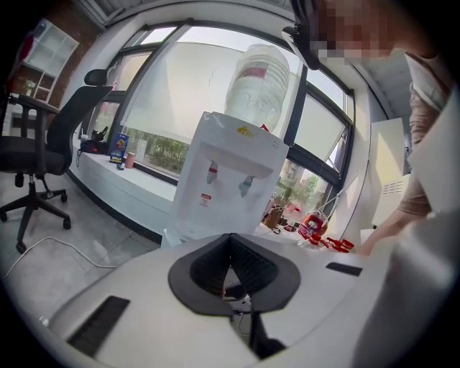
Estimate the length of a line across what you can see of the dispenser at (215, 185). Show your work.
Actual span ≈ 29.4 cm
Opposite edges: (180, 174), (266, 203)
Span in pixels = √((266 - 180)² + (203 - 174)²) = 91 px
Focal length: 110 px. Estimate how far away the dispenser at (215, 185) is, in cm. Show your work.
Distance from the camera = focal length · actual span / span in pixels = 110 · 29.4 / 91 = 35.5 cm
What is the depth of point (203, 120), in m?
0.30
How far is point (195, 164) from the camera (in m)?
0.32
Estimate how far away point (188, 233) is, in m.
0.34
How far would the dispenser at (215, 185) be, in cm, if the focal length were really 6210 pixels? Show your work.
Distance from the camera = focal length · actual span / span in pixels = 6210 · 29.4 / 91 = 2006.3 cm
